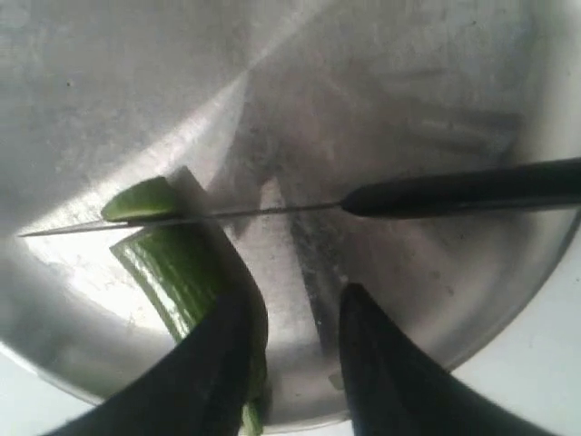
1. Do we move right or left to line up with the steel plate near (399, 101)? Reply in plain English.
Going by the photo, right.
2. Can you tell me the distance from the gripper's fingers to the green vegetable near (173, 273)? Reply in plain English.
Roughly 3.5 cm.
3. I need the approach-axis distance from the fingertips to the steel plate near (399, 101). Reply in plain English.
Approximately 6.8 cm.
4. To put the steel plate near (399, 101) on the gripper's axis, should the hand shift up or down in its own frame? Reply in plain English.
Move the gripper up.
